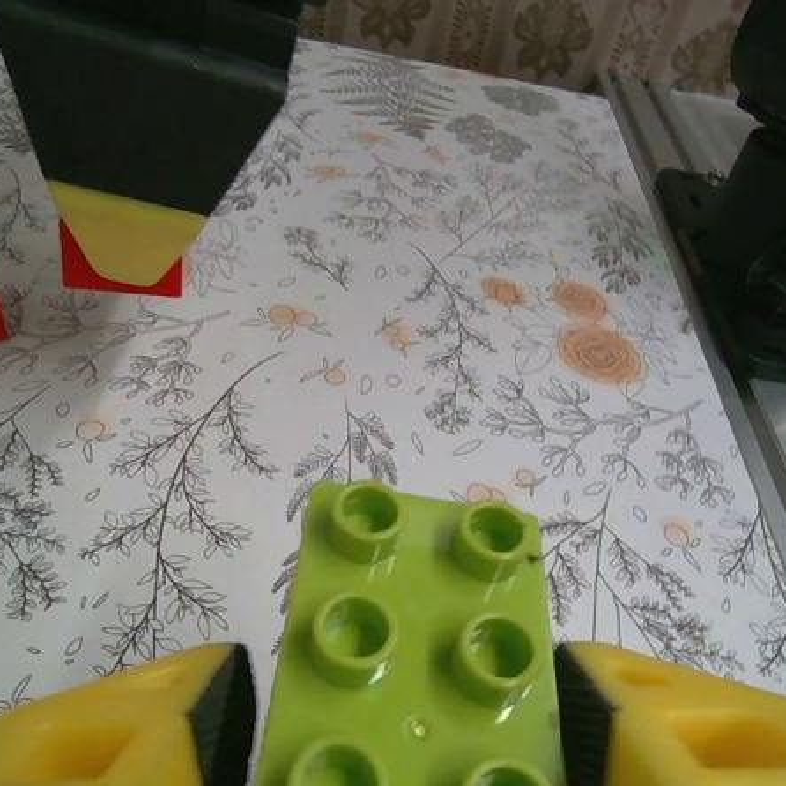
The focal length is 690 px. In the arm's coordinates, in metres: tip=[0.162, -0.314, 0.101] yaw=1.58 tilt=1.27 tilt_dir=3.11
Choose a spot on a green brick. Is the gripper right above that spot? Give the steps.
Green brick: at (411, 732)
Going straight down, the gripper lands at: (401, 675)
Error right in the picture: about 0.000 m
Error up in the picture: about -0.013 m
Picture right, in the arm's axes = (cos(yaw), sin(yaw)) = (cos(1.58), sin(1.58)) = (-0.009, 1.000)
Picture up, in the arm's axes = (-sin(yaw), cos(yaw)) = (-1.000, -0.009)
Move = error right * picture right + error up * picture up = 0.000 * (-0.009, 1.000) + (-0.013) * (-1.000, -0.009) = (0.013, 0.000) m
Goal = tip + move = (0.162, -0.314) + (0.013, 0.000) = (0.175, -0.314) m
Distance to move = sqrt(0.013^2 + 0.000^2) = 0.013 m
Lined up (within 0.02 m)? 0.013 < 0.02, so yes
